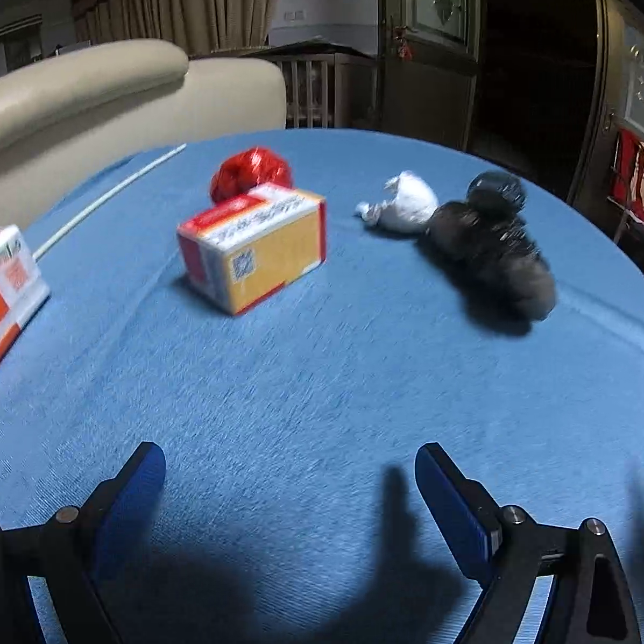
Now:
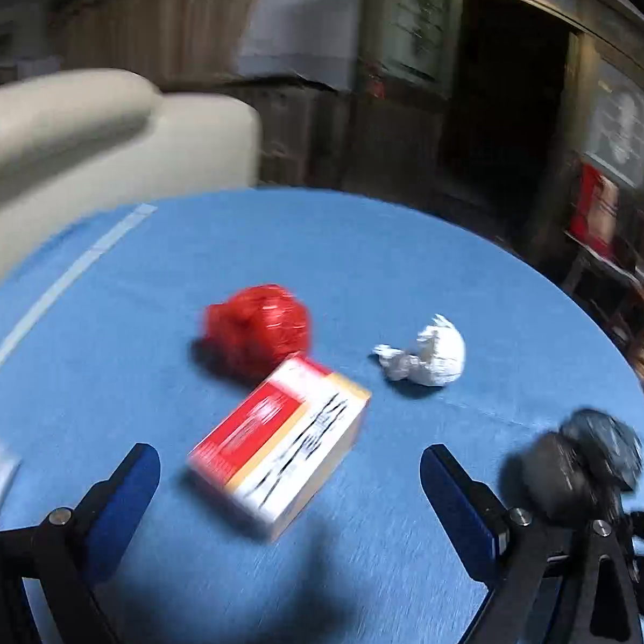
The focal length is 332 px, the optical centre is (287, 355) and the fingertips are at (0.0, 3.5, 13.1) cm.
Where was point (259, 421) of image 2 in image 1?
[231, 210]
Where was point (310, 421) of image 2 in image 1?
[269, 207]
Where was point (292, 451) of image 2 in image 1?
[251, 219]
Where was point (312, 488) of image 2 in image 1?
[276, 268]
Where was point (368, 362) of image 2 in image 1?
[352, 218]
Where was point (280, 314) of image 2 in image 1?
[261, 158]
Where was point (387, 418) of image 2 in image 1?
[361, 248]
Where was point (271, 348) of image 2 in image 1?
[254, 181]
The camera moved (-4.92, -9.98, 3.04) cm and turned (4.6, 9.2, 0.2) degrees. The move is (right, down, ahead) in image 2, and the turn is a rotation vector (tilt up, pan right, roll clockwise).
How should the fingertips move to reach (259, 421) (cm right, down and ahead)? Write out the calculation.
Same point in image 1: (231, 210)
Lens distortion: too large to triangulate
Depth ≈ 14.6 cm
Right of the camera = (x - centre x) × depth / focal length = (259 - 287) × 14.6 / 332 = -1.2 cm
Down from the camera = (y - centre y) × depth / focal length = (421 - 355) × 14.6 / 332 = 2.9 cm
Offset = (right, down, depth) - fingertips = (-1.2, 2.9, 14.6) - (0.0, 3.5, 13.1) = (-1.2, -0.6, 1.5) cm
Between the fingers? no
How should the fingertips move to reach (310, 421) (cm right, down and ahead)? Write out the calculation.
Same point in image 1: (269, 207)
Lens distortion: small
With the camera's turn undone = (269, 207) rotated by (-4.6, -9.2, -0.2) degrees = (216, 235)
Parallax in y = 235 - 421 = -186 px
Pixels from centre = 235 - 355 = -120 px
Depth = (focal length × move down - pixels from centre × move ahead) / parallax = (332 × (-9.98) - (-120) × 3.04) / (-186) = (-3313.36 - (-364.8)) / (-186) = -2948.56 / (-186) = 15.9 cm
Right of the camera = (x - centre x) × depth / focal length = (310 - 287) × 15.9 / 332 = 1.1 cm
Down from the camera = (y - centre y) × depth / focal length = (421 - 355) × 15.9 / 332 = 3.2 cm
Offset = (right, down, depth) - fingertips = (1.1, 3.2, 15.9) - (0.0, 3.5, 13.1) = (1.1, -0.3, 2.8) cm
Between the fingers? no
